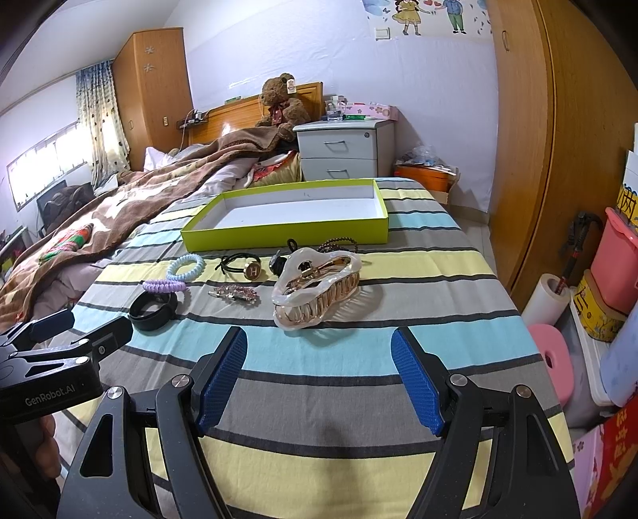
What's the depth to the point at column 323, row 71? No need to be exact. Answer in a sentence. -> In this image, the depth of the point at column 323, row 71 is roughly 46 in.
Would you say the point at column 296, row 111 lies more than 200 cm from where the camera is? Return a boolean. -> false
